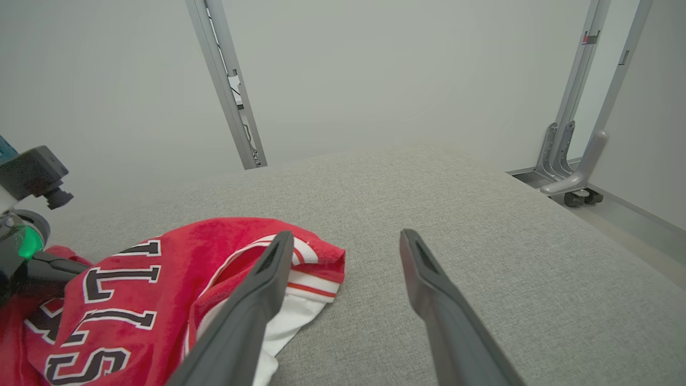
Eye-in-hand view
Operator: Is the surface at (382, 14) nearer than 43cm to the camera or not?
Robot: No.
Operator: Taking the surface at (349, 277) as the reference, how far behind it is the surface at (238, 193) in depth? [cm]
Robot: About 15.0cm.
Operator: In the actual world, the surface at (342, 136) is how far from the surface at (361, 345)? [cm]
Robot: About 62.5cm.
Operator: How far does the surface at (113, 296) lie from the point of view of this shot? [cm]
Robot: About 18.1cm.
Operator: The surface at (361, 345) is how far from the camera? [cm]
Robot: About 18.2cm.
Operator: Depth of the surface at (342, 136) from the viewer? [cm]
Robot: About 74.8cm.
